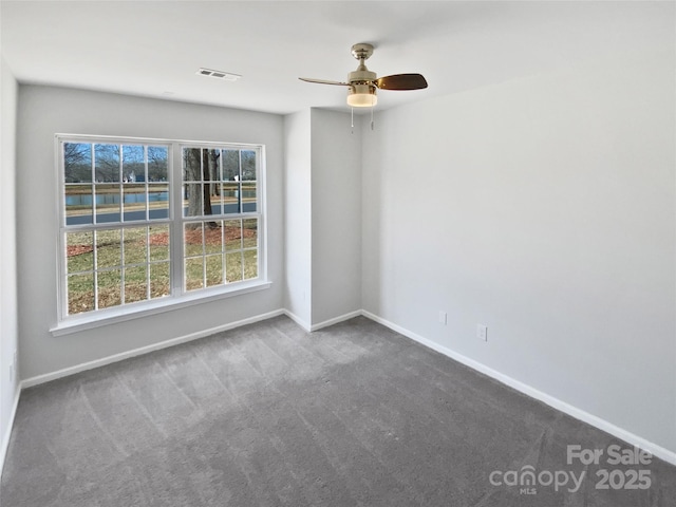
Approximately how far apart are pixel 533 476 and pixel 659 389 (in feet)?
3.22

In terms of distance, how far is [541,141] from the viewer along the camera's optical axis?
2777 mm

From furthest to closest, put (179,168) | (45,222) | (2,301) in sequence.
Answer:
(179,168), (45,222), (2,301)

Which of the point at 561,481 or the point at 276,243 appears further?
the point at 276,243

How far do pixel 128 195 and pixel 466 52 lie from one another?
3116 mm

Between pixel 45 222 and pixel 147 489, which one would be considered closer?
pixel 147 489

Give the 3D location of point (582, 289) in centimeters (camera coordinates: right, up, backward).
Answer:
(170, -25, -264)

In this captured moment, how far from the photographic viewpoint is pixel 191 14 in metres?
1.78

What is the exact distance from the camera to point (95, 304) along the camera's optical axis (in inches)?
139

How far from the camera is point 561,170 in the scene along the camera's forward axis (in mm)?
2684

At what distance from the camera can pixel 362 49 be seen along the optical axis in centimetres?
215

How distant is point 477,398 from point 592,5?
2.57 metres

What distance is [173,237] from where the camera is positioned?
3863 millimetres

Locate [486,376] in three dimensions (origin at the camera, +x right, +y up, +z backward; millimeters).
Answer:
(1288, -1068, -3291)

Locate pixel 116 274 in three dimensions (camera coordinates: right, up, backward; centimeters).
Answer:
(-212, -20, -362)

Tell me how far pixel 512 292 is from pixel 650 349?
93 cm

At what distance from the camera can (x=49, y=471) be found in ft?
7.25

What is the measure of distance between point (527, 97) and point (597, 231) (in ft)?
3.62

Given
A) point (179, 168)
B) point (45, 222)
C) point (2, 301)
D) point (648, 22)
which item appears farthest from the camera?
point (179, 168)

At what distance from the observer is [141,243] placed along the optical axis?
375 cm

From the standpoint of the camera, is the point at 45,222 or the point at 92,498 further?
the point at 45,222

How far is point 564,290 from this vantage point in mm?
2736

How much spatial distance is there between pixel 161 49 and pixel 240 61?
47 cm
